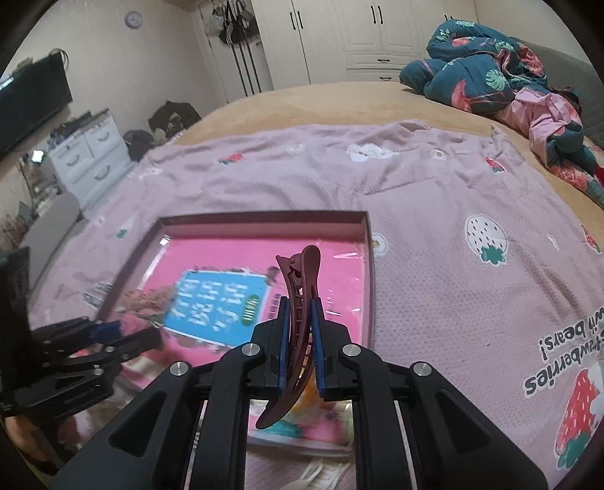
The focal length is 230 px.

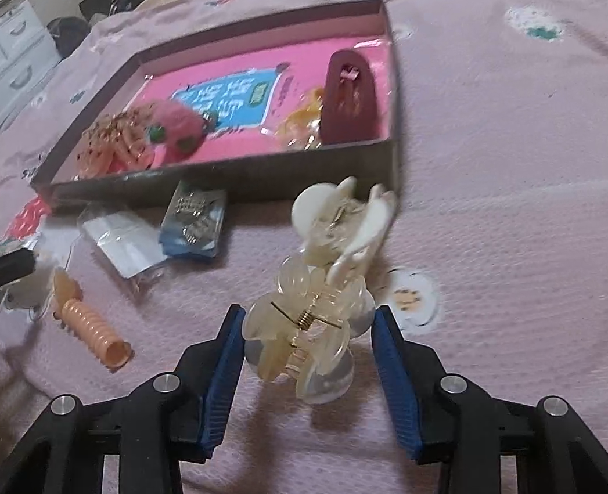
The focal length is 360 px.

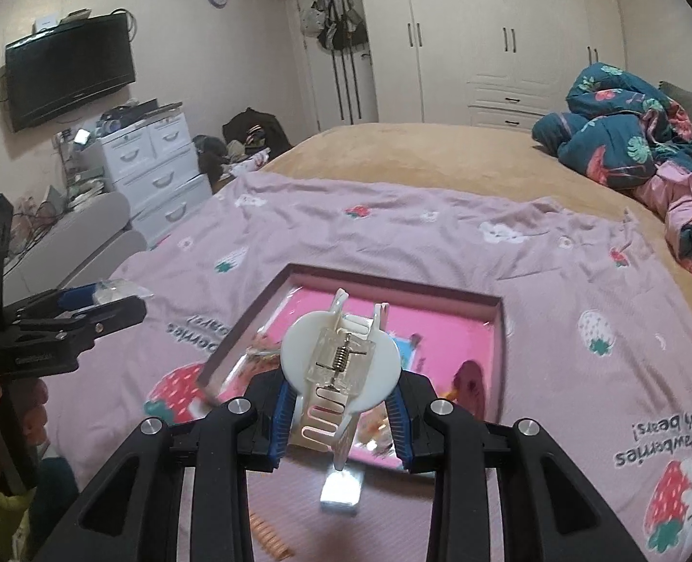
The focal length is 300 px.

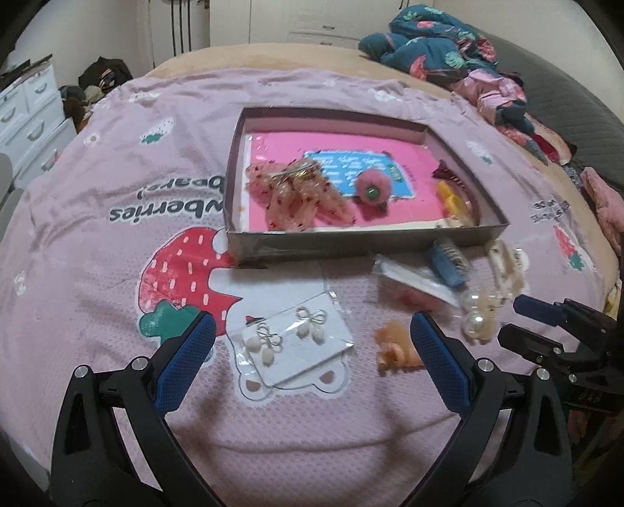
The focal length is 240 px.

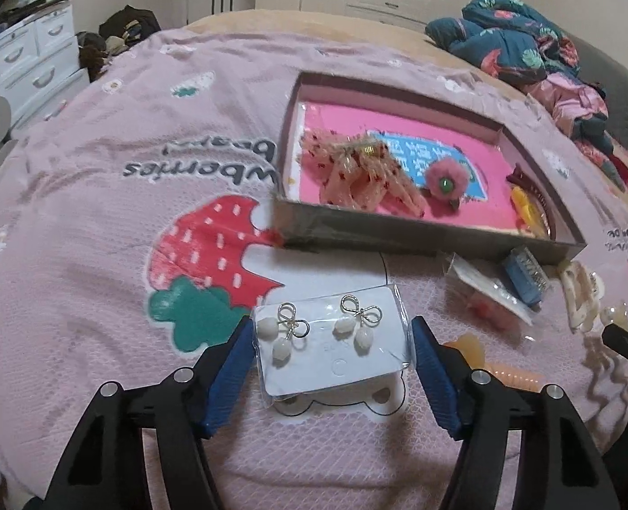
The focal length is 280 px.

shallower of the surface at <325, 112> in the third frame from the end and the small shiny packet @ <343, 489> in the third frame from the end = The small shiny packet @ <343, 489> in the third frame from the end.
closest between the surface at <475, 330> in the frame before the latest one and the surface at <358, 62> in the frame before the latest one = The surface at <475, 330> in the frame before the latest one.
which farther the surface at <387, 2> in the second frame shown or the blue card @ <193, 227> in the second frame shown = The surface at <387, 2> in the second frame shown.
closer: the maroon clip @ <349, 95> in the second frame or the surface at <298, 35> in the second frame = The maroon clip @ <349, 95> in the second frame.
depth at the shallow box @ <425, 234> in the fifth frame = 16 cm.
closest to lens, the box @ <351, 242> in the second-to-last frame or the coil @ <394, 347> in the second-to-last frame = The coil.
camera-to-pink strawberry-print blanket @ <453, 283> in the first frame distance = 19 cm.
